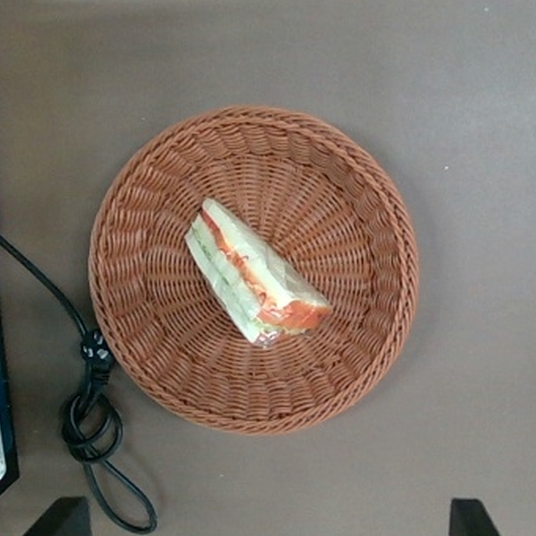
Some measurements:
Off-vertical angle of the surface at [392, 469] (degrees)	90
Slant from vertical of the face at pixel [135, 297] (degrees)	33
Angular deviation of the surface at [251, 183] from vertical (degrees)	87
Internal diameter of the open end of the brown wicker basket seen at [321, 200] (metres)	0.271
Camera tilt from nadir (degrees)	10
